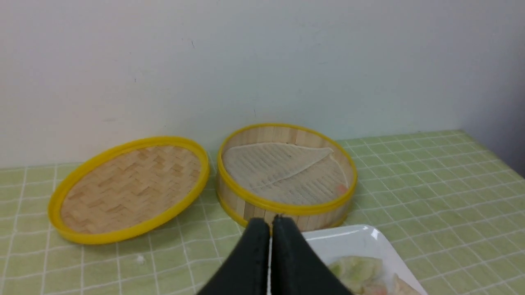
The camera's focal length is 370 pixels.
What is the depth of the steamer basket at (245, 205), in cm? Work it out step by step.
Real span ≈ 24.3 cm
Opposite edges: (218, 171), (356, 182)
Span in the image = √((356 - 218)² + (182 - 171)²) = 138 px
Depth = focal length × real span / span in the image = 370 × 24.3 / 138 = 65.2 cm
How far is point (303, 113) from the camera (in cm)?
81.4
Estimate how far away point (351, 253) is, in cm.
58.8
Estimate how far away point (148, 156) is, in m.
0.699
